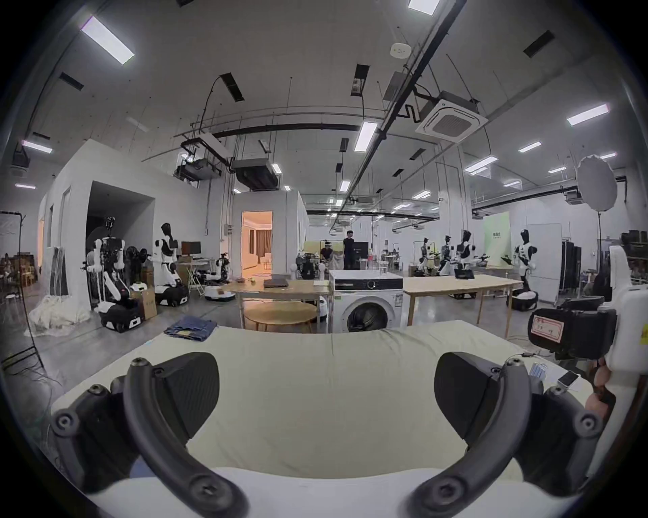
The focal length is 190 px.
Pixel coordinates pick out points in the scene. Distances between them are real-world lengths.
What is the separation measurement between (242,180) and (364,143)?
3.660 meters

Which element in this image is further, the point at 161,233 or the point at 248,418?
the point at 161,233

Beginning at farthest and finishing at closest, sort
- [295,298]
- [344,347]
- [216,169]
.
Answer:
[216,169] → [295,298] → [344,347]

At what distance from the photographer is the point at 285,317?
5.656 feet

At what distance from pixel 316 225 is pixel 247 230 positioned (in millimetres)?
3305

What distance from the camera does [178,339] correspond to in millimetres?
775

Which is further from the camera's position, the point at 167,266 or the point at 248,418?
the point at 167,266

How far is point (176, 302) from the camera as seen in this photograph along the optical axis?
275.8cm

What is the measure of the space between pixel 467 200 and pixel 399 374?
7.313 meters

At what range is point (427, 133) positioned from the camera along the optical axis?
2744mm

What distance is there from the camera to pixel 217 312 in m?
2.800

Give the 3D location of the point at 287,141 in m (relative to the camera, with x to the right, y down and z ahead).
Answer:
(-1.374, -4.402, 6.192)

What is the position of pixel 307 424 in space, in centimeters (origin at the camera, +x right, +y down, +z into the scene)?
(-4.7, 46.7, 41.0)

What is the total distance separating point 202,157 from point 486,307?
7.949 meters

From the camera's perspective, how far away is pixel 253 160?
15.236 ft

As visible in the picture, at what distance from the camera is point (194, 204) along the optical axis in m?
4.908

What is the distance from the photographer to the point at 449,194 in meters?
5.599

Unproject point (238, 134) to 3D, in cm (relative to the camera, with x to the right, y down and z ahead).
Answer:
(-187.9, -275.9, 336.8)

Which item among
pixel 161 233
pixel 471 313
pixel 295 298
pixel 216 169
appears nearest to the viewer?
pixel 295 298

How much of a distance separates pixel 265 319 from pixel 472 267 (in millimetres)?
4519

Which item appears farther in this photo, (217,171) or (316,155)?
(316,155)

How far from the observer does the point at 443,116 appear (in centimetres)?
213.8

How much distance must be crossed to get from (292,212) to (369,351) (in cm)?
596.0
